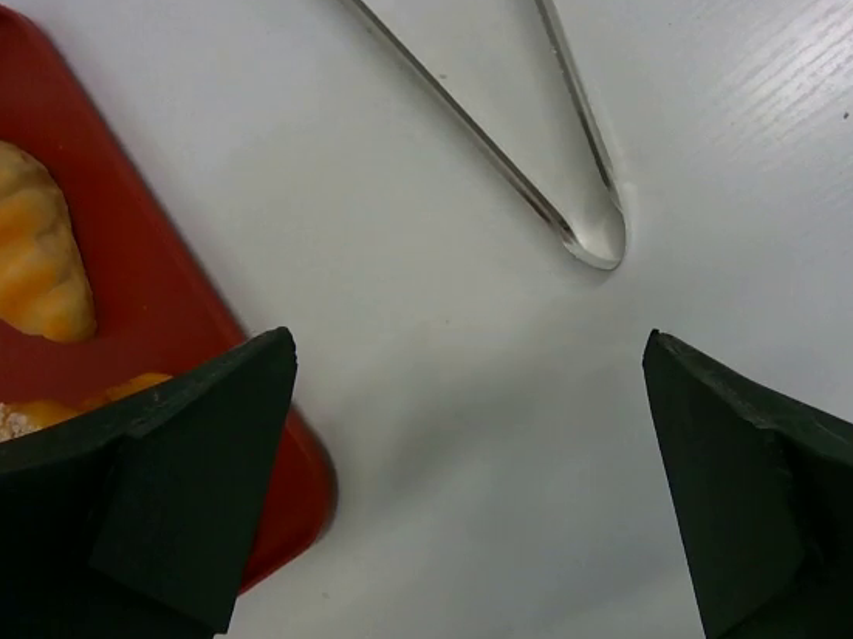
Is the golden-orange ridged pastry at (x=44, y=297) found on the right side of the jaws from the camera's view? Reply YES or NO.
NO
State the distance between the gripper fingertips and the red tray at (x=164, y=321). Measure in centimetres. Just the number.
20.4
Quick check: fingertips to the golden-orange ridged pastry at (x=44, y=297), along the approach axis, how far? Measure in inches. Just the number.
3.7
